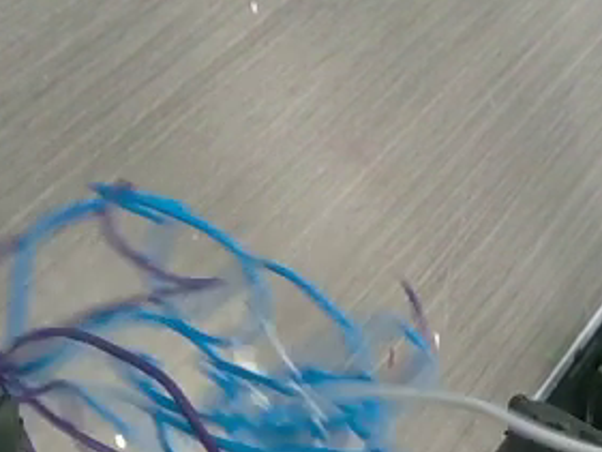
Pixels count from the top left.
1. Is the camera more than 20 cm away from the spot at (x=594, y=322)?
Yep
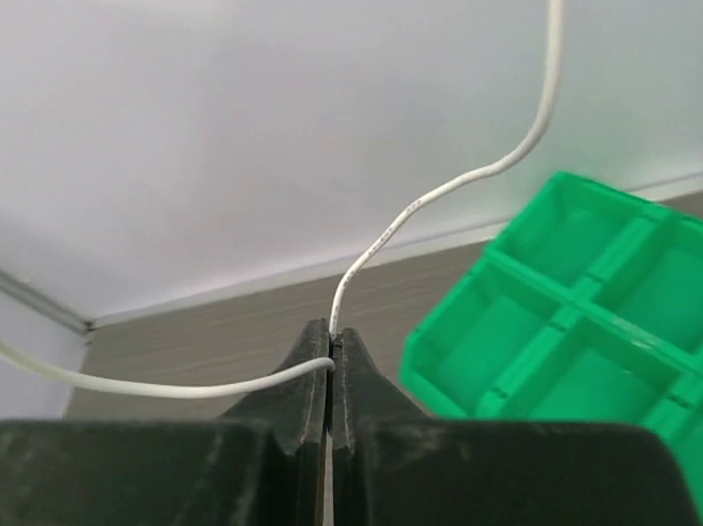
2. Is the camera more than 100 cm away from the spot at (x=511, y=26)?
Nope
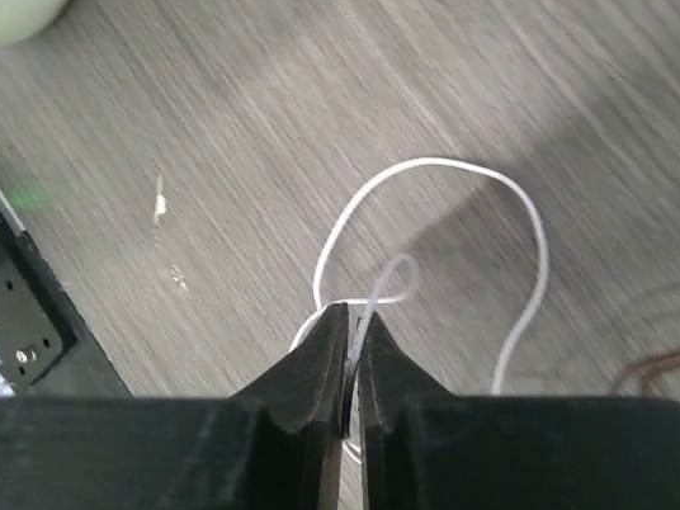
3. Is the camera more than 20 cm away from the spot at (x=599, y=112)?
Nope
